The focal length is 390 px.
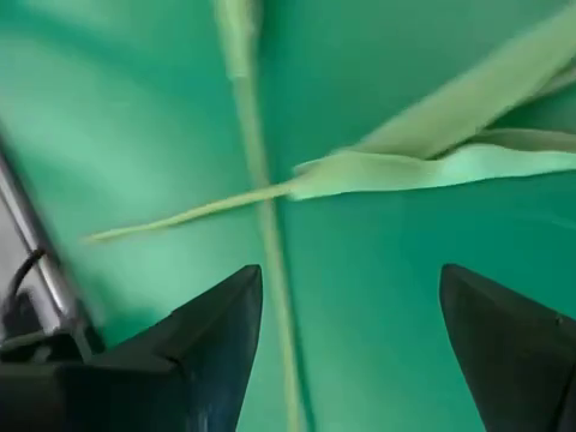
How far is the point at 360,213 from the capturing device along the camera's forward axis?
0.149 m

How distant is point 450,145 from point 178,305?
174 millimetres

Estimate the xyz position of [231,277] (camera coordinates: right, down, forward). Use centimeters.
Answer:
(-1.3, 1.5, 9.3)

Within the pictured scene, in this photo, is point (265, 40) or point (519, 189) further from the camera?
point (265, 40)

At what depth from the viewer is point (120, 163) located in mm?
250

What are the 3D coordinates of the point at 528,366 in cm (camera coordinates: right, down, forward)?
(4.7, 2.9, 7.1)

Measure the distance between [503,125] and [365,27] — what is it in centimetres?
6.2

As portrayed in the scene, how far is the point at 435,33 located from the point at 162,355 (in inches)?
4.96

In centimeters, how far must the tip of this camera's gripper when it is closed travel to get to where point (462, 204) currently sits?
4.8

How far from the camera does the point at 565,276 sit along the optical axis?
10.9 cm

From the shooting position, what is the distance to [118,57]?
0.792 ft

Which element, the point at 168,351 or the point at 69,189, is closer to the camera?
the point at 168,351

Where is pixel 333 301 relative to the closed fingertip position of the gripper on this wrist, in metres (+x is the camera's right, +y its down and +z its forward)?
(0.000, 0.018, 0.052)

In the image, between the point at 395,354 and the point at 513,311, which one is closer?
the point at 513,311

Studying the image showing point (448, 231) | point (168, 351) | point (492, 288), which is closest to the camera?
point (168, 351)

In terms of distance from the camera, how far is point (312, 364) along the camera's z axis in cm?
17.0

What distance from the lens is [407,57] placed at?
0.132 m

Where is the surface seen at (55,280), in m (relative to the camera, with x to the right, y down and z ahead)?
(-0.170, 0.047, 0.298)

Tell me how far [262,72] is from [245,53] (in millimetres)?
11

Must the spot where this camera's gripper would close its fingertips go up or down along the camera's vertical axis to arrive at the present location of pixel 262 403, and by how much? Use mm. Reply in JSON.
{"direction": "down", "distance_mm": 74}

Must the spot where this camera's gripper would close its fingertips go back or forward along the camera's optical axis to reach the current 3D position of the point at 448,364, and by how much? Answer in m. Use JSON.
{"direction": "forward", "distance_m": 0.024}

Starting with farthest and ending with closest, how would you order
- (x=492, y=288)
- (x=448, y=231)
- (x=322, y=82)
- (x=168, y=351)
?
(x=322, y=82) > (x=448, y=231) > (x=492, y=288) > (x=168, y=351)

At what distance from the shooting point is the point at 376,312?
0.487ft

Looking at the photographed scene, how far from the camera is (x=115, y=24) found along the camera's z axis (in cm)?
24.0

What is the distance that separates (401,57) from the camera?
133 mm

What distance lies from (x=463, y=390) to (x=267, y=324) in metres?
0.089

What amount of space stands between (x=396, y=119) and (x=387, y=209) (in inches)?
1.31
